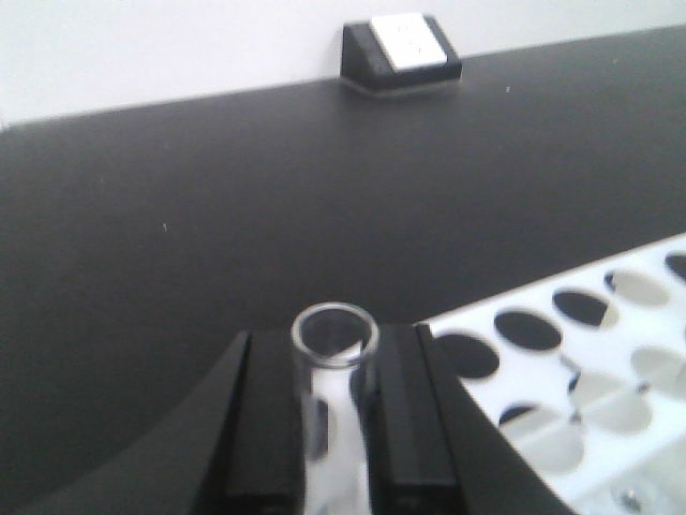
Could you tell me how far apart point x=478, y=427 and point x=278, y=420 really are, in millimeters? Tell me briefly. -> Estimated: 33 mm.
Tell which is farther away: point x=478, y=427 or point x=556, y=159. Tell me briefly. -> Point x=556, y=159, by depth.
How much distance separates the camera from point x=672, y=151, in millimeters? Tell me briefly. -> Approximately 558 mm.
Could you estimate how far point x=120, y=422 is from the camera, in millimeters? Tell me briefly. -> Depth: 269 mm.
